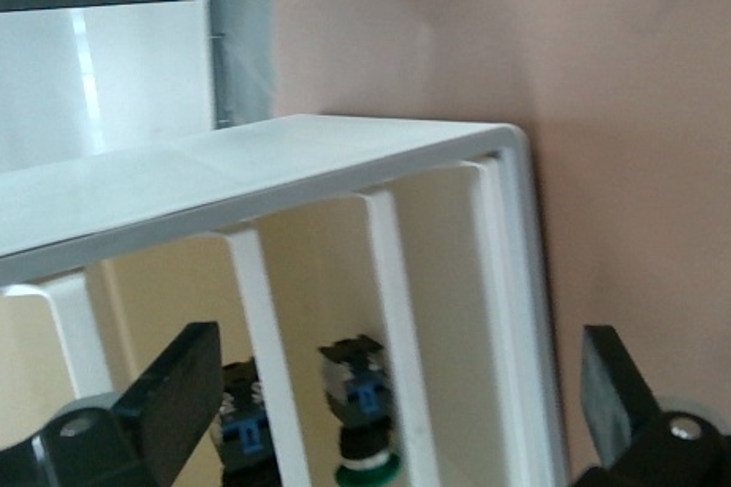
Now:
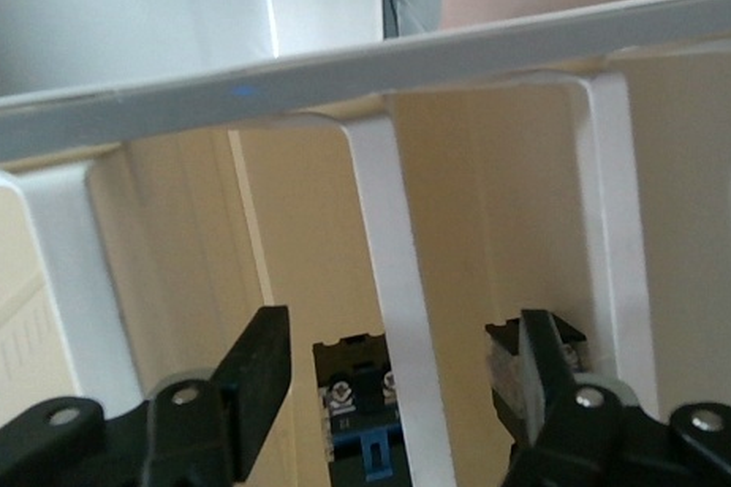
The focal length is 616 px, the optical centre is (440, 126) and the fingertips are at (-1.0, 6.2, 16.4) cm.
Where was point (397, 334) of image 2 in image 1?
[262, 358]
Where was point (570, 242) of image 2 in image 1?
[369, 289]
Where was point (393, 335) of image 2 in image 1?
[259, 359]
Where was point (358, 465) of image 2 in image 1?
[238, 444]
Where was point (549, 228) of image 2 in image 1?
[357, 280]
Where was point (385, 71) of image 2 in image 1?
[250, 208]
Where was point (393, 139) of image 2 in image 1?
[257, 242]
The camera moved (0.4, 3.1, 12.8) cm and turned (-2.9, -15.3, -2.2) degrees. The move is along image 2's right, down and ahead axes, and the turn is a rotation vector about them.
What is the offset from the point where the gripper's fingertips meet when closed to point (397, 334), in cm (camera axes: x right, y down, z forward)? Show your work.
Same point in image 1: (262, 358)
Lens distortion: small, but the point shifts too little to triangulate reliably
Depth ~ 16.0 cm
Right of the camera = (x - centre x) * depth / focal length = (397 - 440) * 16.0 / 616 = -1.1 cm
Down from the camera = (y - centre y) * depth / focal length = (334 - 126) * 16.0 / 616 = 5.4 cm
Offset = (right, down, depth) - fingertips = (-1.1, 5.4, 16.0) - (-1.0, 6.2, 16.4) = (-0.1, -0.8, -0.4) cm
Between the fingers? yes
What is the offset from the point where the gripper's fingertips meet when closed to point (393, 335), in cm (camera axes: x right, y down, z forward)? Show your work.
Same point in image 1: (259, 359)
Lens distortion: small
With the camera's turn undone = (259, 359) rotated by (2.9, 15.3, 2.2) degrees = (422, 311)
Disparity in x = 422 - 393 = 29 px
Pixels from centre = 422 - 440 = -18 px
Depth = (focal length * move right - pixels from centre * move ahead) / disparity = (616 * 0.4 - (-18) * 12.8) / 29 = (246.4 - (-230.4)) / 29 = 476.8 / 29 = 16.4 cm
Right of the camera = (x - centre x) * depth / focal length = (393 - 440) * 16.4 / 616 = -1.3 cm
Down from the camera = (y - centre y) * depth / focal length = (335 - 126) * 16.4 / 616 = 5.6 cm
Offset = (right, down, depth) - fingertips = (-1.3, 5.6, 16.4) - (-1.0, 6.2, 16.4) = (-0.3, -0.6, 0.0) cm
Between the fingers? yes
